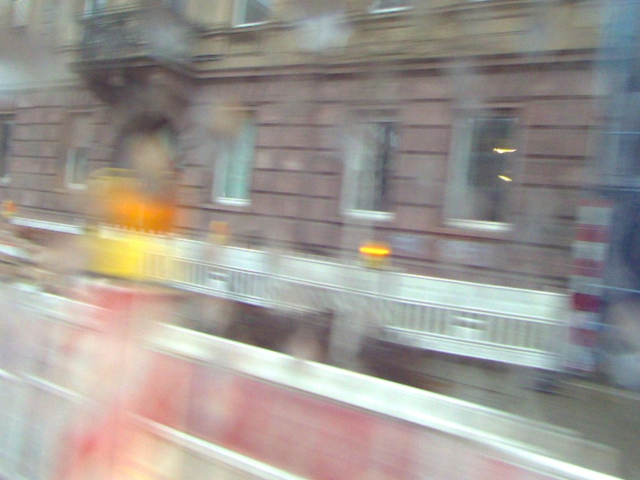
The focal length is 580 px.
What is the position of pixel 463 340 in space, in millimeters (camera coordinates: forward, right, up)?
(7234, 1835, -1227)

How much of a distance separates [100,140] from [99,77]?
5.12 ft

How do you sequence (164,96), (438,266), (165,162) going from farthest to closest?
(165,162) → (164,96) → (438,266)

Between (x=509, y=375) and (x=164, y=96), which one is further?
(x=164, y=96)

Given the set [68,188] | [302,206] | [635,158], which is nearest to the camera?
[635,158]

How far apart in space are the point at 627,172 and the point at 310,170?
19.4ft

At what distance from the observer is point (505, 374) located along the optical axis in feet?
23.0

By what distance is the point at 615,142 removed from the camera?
21.7 ft

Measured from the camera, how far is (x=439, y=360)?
732 cm

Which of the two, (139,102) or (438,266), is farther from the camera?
(139,102)

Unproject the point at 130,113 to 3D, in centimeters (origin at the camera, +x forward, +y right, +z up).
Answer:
(1410, -443, 286)

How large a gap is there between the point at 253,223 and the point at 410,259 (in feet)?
11.5

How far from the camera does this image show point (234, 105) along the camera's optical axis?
12278mm

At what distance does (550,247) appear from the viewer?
848 centimetres

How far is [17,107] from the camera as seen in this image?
17.1 meters

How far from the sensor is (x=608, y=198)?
7.06 meters

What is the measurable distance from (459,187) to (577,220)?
2.06 meters

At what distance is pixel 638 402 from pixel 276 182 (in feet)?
24.2

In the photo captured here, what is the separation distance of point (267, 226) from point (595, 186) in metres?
6.04

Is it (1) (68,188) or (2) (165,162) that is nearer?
(2) (165,162)

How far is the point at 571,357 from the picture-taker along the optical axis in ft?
22.9

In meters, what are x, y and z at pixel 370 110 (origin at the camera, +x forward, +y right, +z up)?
(6.14, 0.54, 1.32)

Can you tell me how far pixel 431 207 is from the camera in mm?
9612
